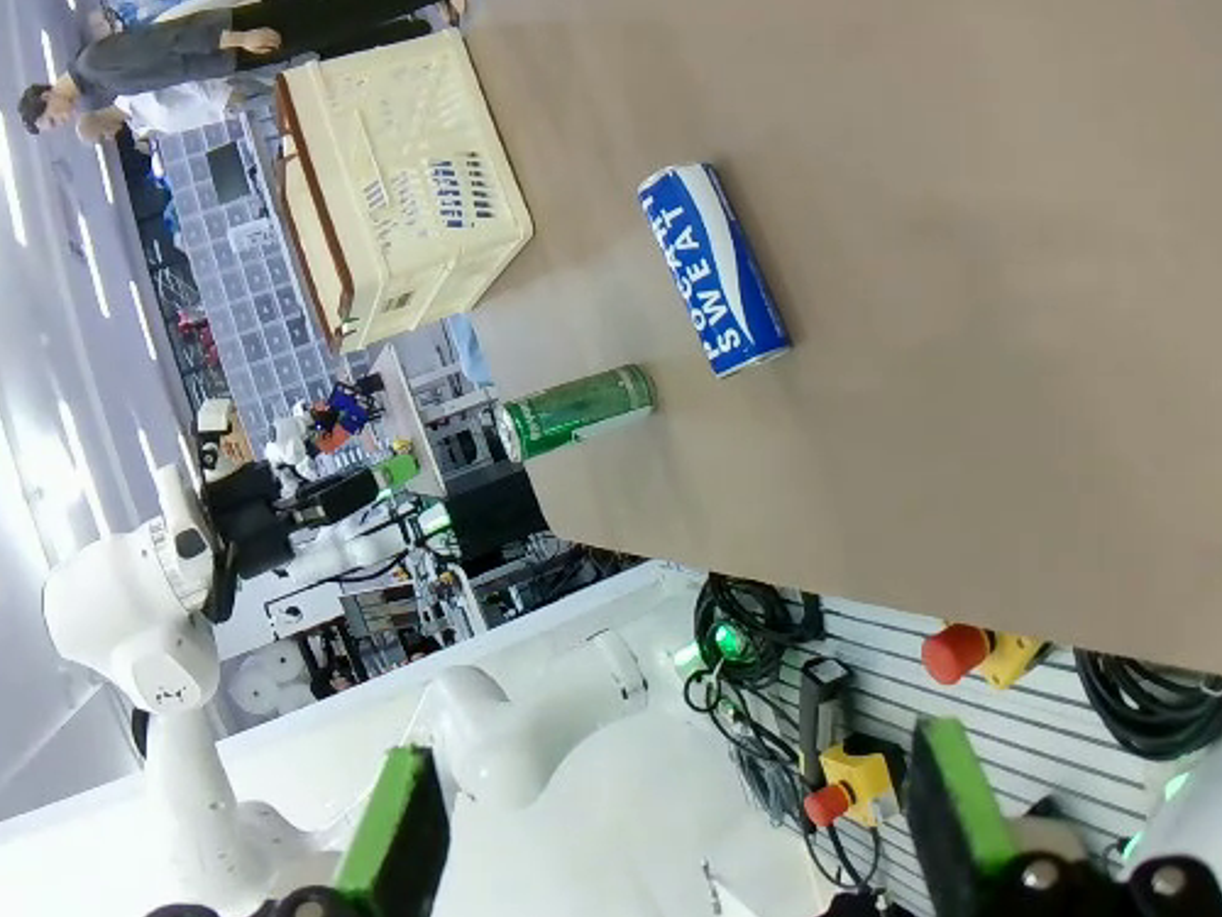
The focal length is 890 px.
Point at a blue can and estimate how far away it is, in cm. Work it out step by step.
Pixel: (712, 275)
Edges: (670, 167), (755, 362)
Span in the image = √((755 - 670)² + (362 - 167)²) = 213 px
Actual span ≈ 12.9 cm
Depth = focal length × actual span / span in the image = 890 × 12.9 / 213 = 53.9 cm
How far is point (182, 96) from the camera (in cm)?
243.8
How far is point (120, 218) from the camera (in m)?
4.298
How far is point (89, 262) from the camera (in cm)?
399.7
